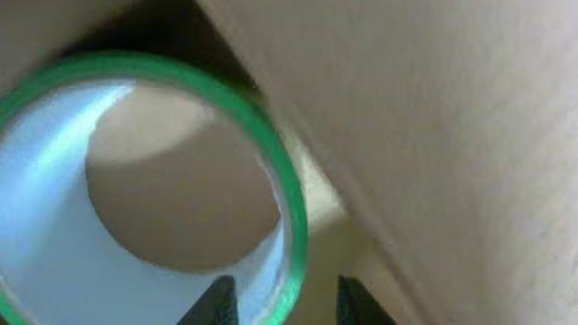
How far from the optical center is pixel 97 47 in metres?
0.146

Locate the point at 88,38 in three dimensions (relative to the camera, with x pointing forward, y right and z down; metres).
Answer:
(0.146, -0.075, -0.046)

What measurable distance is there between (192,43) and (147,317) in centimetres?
10.1

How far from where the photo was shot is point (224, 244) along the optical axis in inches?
6.18

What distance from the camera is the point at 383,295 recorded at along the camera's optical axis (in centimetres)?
16.1

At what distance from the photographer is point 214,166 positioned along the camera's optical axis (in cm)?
15.0

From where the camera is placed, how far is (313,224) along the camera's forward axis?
154mm

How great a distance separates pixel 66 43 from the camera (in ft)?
0.481

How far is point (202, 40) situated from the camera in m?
0.141

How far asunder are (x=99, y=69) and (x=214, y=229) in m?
0.073

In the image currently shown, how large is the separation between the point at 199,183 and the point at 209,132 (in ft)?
0.067

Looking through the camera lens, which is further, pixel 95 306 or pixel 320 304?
pixel 320 304

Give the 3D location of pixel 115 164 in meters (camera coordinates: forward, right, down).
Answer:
(0.150, -0.066, 0.001)

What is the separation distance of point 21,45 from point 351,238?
14.6cm

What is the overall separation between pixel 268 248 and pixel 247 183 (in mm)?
26

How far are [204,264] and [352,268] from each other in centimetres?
5.9

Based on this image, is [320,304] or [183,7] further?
[320,304]

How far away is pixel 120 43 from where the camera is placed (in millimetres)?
145

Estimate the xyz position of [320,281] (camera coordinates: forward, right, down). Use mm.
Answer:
(159, 13, 47)

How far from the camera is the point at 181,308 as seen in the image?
15.1cm
